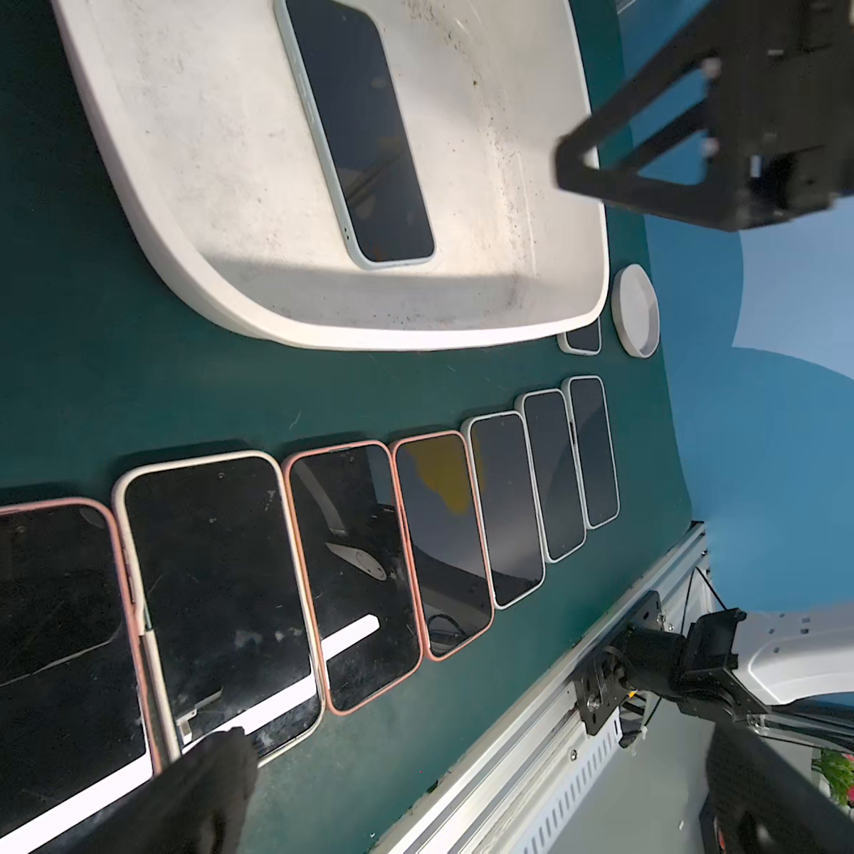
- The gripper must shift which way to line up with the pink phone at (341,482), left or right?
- Pretty sure it's left.
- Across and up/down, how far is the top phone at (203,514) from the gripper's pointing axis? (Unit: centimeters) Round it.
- The gripper should go 14 cm left and 4 cm down.
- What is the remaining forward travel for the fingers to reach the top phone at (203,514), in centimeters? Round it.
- 14 cm more.
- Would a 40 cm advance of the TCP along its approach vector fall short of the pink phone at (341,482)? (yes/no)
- no
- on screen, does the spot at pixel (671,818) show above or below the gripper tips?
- The spot at pixel (671,818) appears below the gripper tips in the picture.
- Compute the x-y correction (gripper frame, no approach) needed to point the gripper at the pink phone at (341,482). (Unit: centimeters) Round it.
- Go 9 cm left and 6 cm down.
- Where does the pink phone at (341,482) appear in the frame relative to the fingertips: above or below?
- In the frame, the pink phone at (341,482) is above the fingertips.
